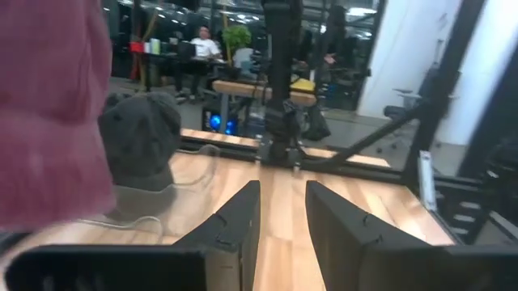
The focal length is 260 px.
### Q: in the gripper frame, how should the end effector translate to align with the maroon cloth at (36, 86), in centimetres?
Shift 17.3 centimeters to the left and 3.3 centimeters up.

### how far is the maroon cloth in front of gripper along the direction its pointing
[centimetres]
The maroon cloth is 9.5 centimeters ahead.

